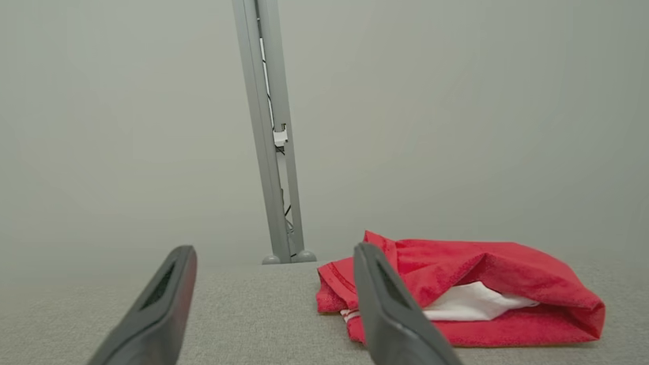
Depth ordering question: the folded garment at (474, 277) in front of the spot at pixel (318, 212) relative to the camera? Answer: yep
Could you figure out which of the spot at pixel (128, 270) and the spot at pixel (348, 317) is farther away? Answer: spot at pixel (128, 270)
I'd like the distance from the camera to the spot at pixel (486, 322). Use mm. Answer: 337
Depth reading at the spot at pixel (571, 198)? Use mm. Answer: 775
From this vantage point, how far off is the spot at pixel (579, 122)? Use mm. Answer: 731
